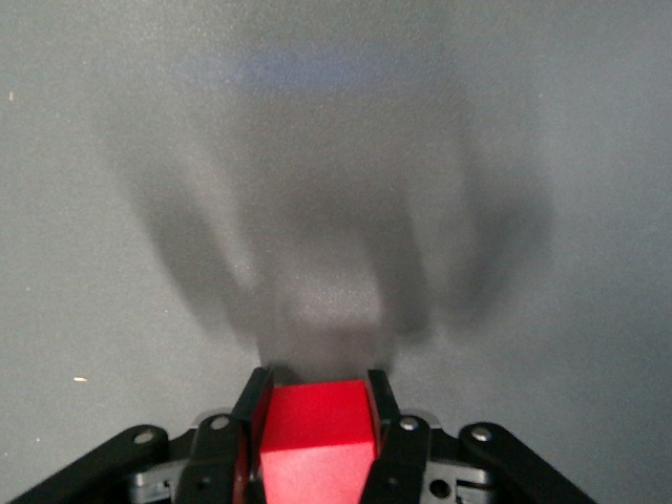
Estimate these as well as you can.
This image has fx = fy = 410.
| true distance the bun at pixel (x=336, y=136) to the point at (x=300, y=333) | Not visible. |
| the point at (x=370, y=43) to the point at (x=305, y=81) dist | 0.023 metres. |
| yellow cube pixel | Yellow cube not visible. |
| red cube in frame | YES. |
